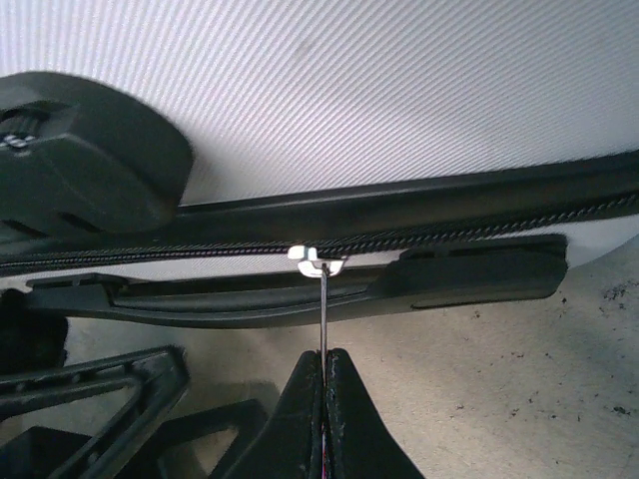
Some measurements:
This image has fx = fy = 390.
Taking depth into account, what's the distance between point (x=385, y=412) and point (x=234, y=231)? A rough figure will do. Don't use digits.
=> five inches
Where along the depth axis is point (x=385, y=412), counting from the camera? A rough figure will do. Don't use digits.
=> seven inches
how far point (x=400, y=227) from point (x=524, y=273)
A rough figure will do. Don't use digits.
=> two inches
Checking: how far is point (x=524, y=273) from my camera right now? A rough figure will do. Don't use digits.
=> five inches
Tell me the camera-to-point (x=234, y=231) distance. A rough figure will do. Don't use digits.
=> four inches
